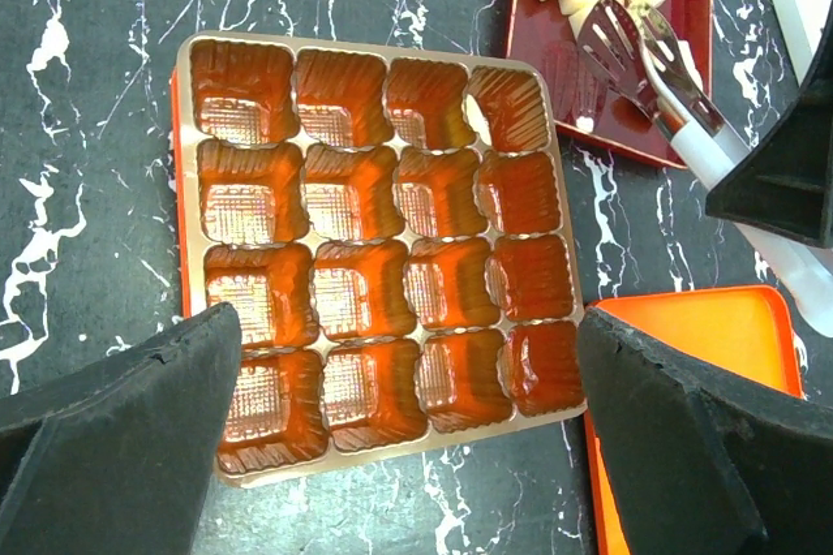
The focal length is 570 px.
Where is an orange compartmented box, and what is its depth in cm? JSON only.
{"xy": [374, 202], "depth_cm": 28.4}
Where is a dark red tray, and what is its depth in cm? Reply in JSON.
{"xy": [539, 33], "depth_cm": 37.5}
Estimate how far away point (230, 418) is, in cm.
24.9
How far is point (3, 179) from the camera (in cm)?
24.7
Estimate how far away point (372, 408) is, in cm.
27.4
